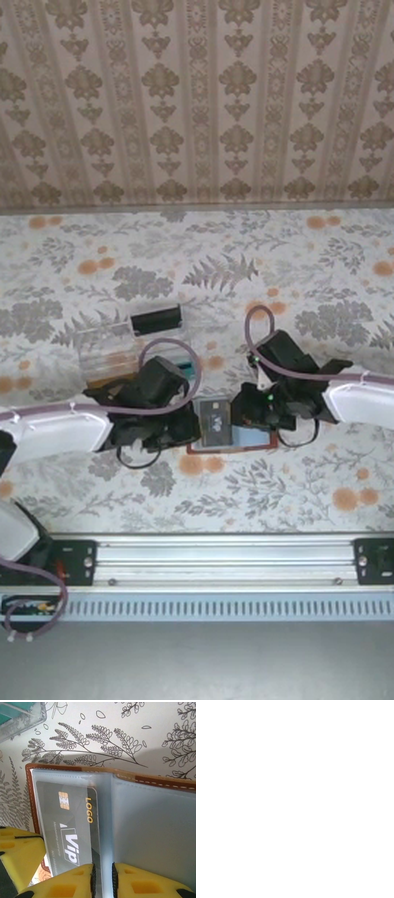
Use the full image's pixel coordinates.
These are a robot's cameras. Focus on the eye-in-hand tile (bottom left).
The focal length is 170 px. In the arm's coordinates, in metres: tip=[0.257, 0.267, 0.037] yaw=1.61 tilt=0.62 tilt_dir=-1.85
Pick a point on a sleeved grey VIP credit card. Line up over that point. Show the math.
Sleeved grey VIP credit card: at (71, 828)
Where the gripper would land: (112, 863)
Gap right in the picture ≈ -0.029 m
Gap up in the picture ≈ 0.016 m
Picture right, in the arm's axes = (cos(yaw), sin(yaw)) = (cos(1.61), sin(1.61)) = (-0.039, 0.999)
Picture up, in the arm's axes = (-sin(yaw), cos(yaw)) = (-0.999, -0.039)
Move = gap right × picture right + gap up × picture up = -0.029 × (-0.039, 0.999) + 0.016 × (-0.999, -0.039) = (-0.015, -0.030) m
Goal = tip + move = (0.257, 0.267) + (-0.015, -0.030) = (0.242, 0.237) m
Distance to move = √((-0.015)² + (-0.030)²) = 0.034 m
Lined up to begin with (within 0.02 m)? 0.034 ≥ 0.02, so no
